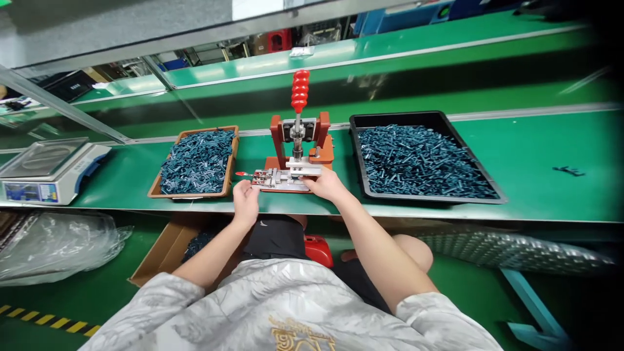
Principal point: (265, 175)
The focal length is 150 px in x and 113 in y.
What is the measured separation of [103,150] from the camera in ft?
2.192

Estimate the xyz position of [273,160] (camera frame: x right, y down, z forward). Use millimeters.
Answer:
(25, -66, 494)

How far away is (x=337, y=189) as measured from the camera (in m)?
0.355

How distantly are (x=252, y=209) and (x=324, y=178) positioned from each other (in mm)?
195

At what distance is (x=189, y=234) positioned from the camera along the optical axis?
968 mm

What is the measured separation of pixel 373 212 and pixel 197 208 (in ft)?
1.625

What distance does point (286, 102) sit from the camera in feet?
5.230

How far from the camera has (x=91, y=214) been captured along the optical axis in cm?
125.0

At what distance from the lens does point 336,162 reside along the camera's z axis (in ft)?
1.595

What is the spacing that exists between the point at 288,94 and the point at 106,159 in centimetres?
159.6

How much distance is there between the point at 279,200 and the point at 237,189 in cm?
16.2

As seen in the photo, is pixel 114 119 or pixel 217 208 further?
pixel 114 119

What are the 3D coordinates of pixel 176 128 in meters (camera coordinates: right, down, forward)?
(-0.936, -0.652, 1.581)

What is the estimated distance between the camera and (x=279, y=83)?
4.546 ft

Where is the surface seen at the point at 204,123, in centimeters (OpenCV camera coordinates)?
(-56.0, -62.8, 137.8)

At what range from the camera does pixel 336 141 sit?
0.530m

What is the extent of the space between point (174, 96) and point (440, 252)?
2.120 m

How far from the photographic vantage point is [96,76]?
2.866 m

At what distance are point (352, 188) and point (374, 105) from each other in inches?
56.79
